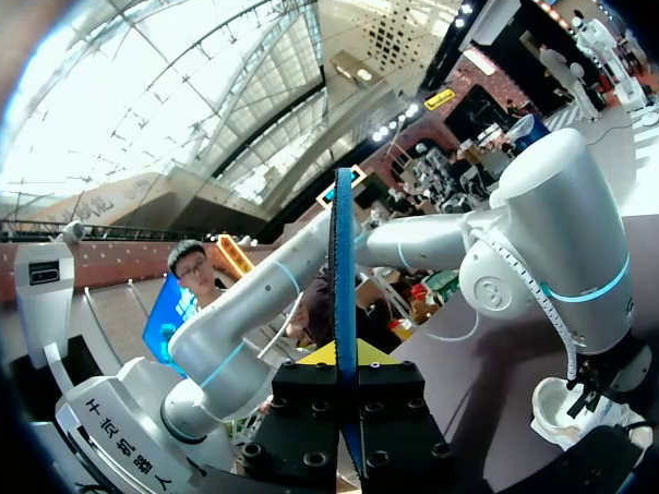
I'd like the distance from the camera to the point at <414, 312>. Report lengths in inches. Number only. 86.4
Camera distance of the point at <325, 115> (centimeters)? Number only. 608.0
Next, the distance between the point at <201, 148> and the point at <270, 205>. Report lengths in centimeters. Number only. 322.0
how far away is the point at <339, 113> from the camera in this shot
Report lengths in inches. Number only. 233.6
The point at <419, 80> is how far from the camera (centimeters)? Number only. 494.9
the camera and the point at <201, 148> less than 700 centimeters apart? Yes
